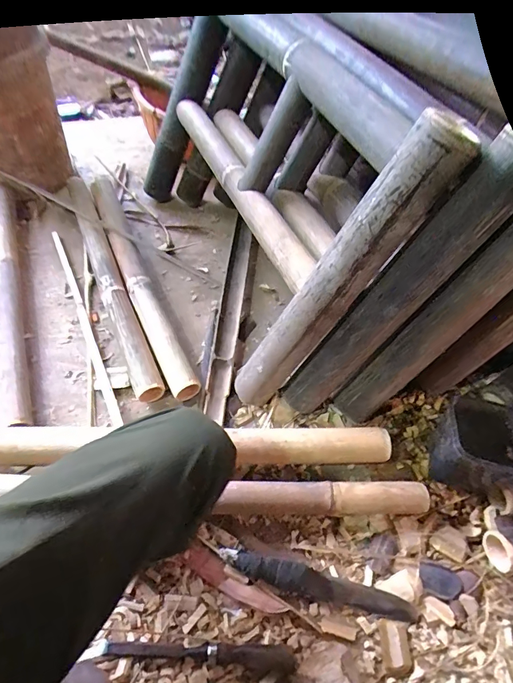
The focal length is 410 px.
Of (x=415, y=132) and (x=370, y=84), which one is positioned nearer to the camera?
(x=415, y=132)

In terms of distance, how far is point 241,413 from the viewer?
2.361 feet

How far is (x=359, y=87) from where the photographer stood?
0.534 m

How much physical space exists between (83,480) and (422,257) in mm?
459

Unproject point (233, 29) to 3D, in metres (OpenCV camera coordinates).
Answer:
(-0.042, -0.574, 0.747)

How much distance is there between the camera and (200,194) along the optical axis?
1022mm

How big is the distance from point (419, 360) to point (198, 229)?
0.613 meters

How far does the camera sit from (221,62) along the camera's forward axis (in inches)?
32.11

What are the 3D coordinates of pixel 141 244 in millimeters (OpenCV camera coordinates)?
(-258, -219, 915)

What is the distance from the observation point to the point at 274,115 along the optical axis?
0.653m

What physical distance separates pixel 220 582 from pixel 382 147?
616mm

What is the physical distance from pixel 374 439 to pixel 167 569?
14.11 inches

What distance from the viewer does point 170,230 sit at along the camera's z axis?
3.183 ft

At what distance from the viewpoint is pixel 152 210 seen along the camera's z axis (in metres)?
0.992

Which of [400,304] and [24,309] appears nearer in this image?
[400,304]

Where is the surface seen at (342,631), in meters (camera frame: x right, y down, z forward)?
(0.116, 0.391, 0.547)

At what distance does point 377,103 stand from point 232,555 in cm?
63.6

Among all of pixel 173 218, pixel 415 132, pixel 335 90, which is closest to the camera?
pixel 415 132

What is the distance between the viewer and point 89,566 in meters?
0.379

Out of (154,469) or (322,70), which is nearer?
(154,469)

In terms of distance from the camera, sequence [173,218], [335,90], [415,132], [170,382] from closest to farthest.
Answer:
[415,132], [335,90], [170,382], [173,218]

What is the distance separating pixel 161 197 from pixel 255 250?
32.2 cm

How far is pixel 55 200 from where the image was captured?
94.2 cm
